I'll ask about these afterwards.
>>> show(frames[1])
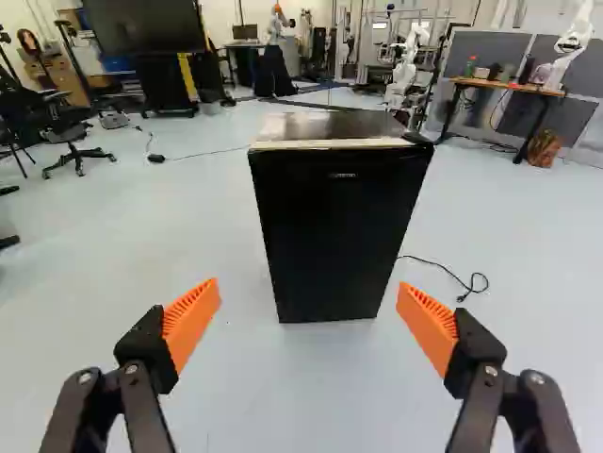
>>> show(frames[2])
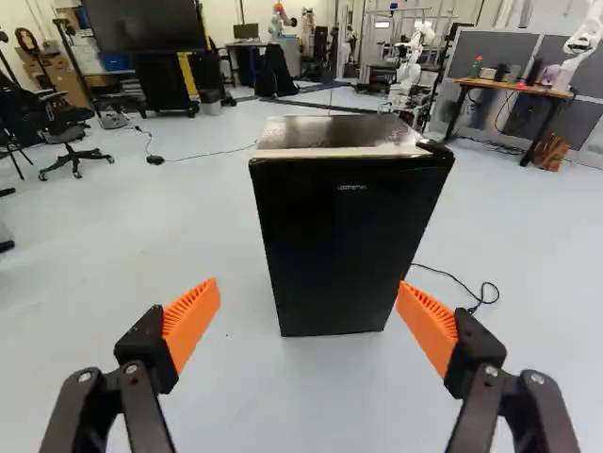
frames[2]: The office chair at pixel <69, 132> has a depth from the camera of 2.07 meters.
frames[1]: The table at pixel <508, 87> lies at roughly 2.27 meters from the camera.
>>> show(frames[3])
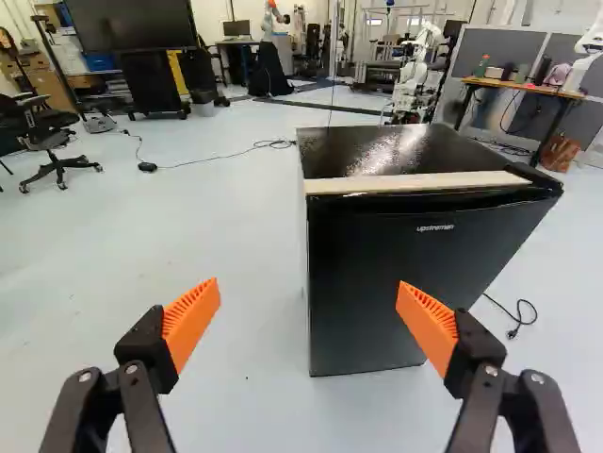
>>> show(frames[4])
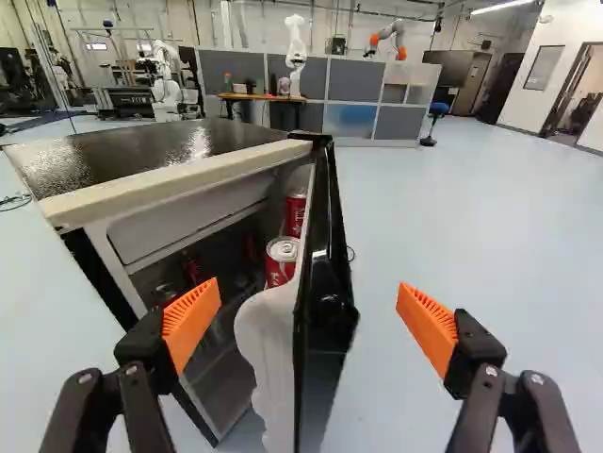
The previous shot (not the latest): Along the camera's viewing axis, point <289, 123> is 3.66 meters out.
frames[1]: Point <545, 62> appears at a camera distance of 2.22 meters.
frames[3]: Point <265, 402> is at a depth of 0.80 meters.
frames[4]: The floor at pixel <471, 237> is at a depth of 1.72 meters.
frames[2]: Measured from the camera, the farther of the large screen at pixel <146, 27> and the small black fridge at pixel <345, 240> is the large screen.
